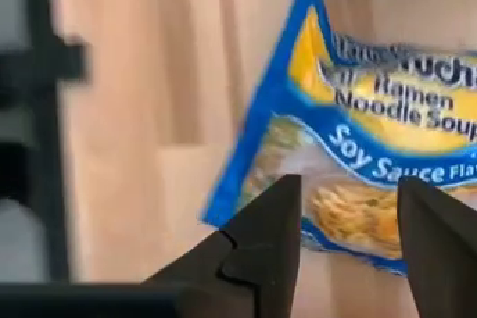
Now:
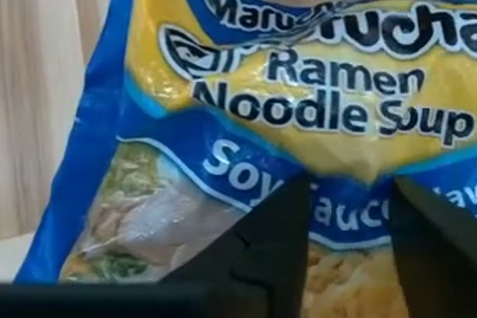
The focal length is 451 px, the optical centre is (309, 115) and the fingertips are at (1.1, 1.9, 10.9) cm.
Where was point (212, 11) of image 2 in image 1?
[334, 47]
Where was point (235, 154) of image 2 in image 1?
[346, 134]
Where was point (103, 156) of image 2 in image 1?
[263, 122]
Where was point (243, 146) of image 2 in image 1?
[352, 129]
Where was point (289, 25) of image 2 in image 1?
[374, 58]
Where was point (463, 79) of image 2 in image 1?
[475, 104]
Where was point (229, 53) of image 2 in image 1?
[350, 74]
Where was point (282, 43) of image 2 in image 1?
[379, 71]
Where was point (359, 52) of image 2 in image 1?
[421, 81]
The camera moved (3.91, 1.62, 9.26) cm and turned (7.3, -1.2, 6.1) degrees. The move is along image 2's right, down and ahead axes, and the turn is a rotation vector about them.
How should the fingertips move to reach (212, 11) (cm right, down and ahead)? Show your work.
Match in image 1: (334, 47)
Lens distortion: small
With the camera's turn undone = (334, 47) rotated by (-7.3, 1.2, -6.1) degrees = (339, 102)
Disparity in x = 339 - 212 = 127 px
Pixels from centre = 339 - 309 = 30 px
Depth = (focal length * move right - pixels from centre * move ahead) / disparity = (451 * 3.91 - 30 * 9.26) / 127 = (1763.41 - 277.8) / 127 = 1485.61 / 127 = 11.7 cm
Right of the camera = (x - centre x) * depth / focal length = (212 - 309) * 11.7 / 451 = -2.5 cm
Down from the camera = (y - centre y) * depth / focal length = (11 - 115) * 11.7 / 451 = -2.7 cm
Offset = (right, down, depth) - fingertips = (-2.5, -2.7, 11.7) - (1.1, 1.9, 10.9) = (-3.6, -4.6, 0.8) cm
If I closed now, would that point be between the fingertips? no
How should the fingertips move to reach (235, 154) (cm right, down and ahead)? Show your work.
Match in image 1: (346, 134)
Lens distortion: small
With the camera's turn undone = (346, 134) rotated by (-7.3, 1.2, -6.1) degrees = (361, 188)
Disparity in x = 361 - 235 = 126 px
Pixels from centre = 361 - 309 = 52 px
Depth = (focal length * move right - pixels from centre * move ahead) / disparity = (451 * 3.91 - 52 * 9.26) / 126 = (1763.41 - 481.52) / 126 = 1281.89 / 126 = 10.2 cm
Right of the camera = (x - centre x) * depth / focal length = (235 - 309) * 10.2 / 451 = -1.7 cm
Down from the camera = (y - centre y) * depth / focal length = (154 - 115) * 10.2 / 451 = 0.9 cm
Offset = (right, down, depth) - fingertips = (-1.7, 0.9, 10.2) - (1.1, 1.9, 10.9) = (-2.8, -1.0, -0.7) cm
If I closed now, would that point be between the fingertips? maybe
